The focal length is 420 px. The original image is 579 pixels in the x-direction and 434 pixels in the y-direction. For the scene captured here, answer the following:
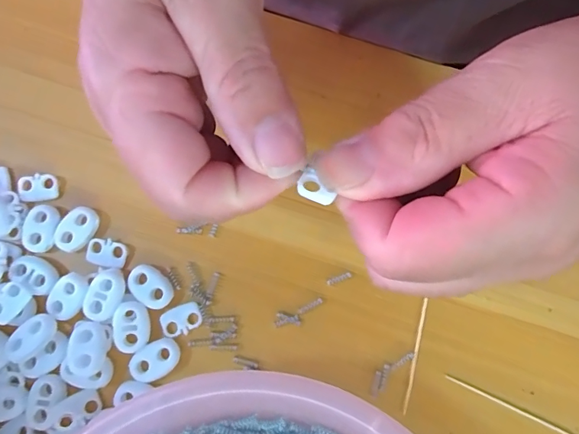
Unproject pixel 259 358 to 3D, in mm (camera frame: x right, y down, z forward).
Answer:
(-13, 63, 192)

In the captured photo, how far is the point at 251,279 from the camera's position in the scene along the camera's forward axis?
0.20 metres

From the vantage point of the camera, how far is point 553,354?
189 mm

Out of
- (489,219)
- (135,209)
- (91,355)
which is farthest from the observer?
(135,209)

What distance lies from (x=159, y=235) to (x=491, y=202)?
15.0cm

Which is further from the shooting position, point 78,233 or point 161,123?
point 78,233

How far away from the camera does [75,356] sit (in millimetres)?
182

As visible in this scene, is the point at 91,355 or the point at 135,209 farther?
the point at 135,209

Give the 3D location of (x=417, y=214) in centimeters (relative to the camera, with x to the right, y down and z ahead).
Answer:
(3.4, -0.1, 11.1)

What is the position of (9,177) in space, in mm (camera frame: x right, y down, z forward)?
(-135, -19, 209)

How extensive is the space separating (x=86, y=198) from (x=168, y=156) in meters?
0.11

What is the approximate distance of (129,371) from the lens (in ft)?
0.62

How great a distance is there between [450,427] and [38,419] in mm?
177

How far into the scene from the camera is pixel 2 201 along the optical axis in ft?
0.66

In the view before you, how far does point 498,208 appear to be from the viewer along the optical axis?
10.1 cm

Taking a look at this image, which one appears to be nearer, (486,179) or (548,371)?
(486,179)

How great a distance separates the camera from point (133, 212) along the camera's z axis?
0.21 metres

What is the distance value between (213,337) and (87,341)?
53 mm

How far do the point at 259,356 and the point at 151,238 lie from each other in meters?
0.07

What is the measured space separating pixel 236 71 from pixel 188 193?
3.6 centimetres

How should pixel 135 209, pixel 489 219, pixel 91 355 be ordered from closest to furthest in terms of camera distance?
pixel 489 219 < pixel 91 355 < pixel 135 209

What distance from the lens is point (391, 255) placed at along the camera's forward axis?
0.368 ft

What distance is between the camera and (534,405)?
0.18m
